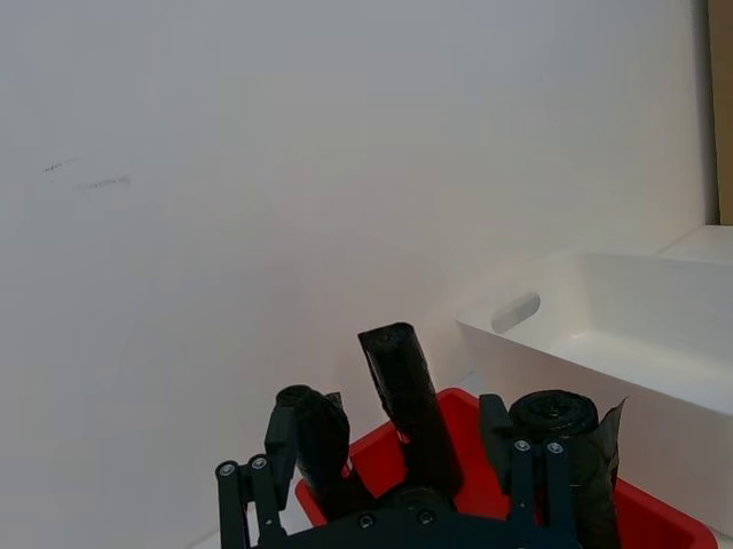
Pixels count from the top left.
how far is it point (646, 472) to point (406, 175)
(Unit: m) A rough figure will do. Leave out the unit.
0.35

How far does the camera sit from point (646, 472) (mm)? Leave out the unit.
333

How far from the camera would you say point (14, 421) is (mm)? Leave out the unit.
361

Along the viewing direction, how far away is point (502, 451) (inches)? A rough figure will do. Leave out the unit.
6

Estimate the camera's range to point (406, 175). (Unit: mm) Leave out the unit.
502

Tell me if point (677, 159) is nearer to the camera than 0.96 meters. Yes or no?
Yes.

